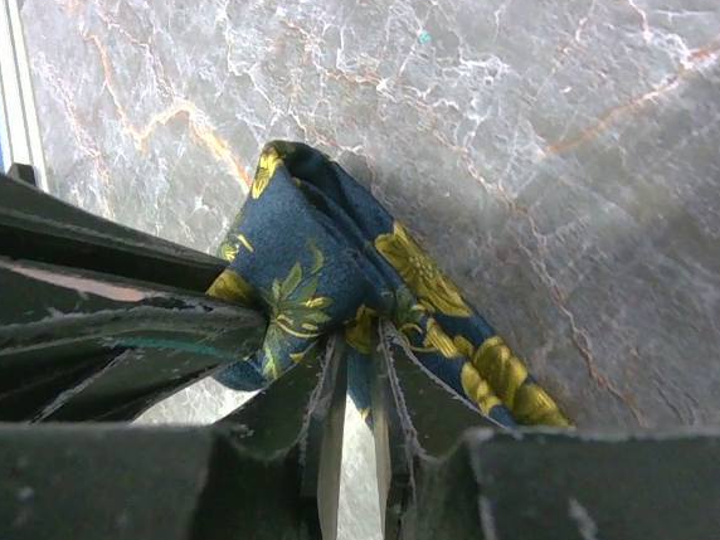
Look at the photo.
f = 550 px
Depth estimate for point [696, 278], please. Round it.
Roughly 11 centimeters.
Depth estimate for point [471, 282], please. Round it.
Roughly 14 centimeters.
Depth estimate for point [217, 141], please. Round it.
Roughly 22 centimeters.
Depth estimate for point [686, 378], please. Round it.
Roughly 11 centimeters.
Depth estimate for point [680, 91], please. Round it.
Roughly 11 centimeters.
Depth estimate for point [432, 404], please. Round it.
Roughly 9 centimeters.
